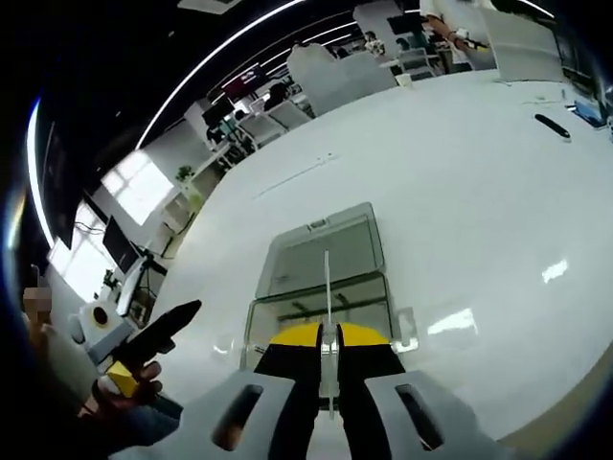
more remote of the point at 451,188 and the point at 459,239: the point at 451,188
distance camera to the point at 214,208: 777 millimetres
distance from camera to the point at 317,109: 973 millimetres
measured depth of the point at 299,75: 856 millimetres
the point at 270,212 behind the point at 487,227 (depth): 280 millimetres
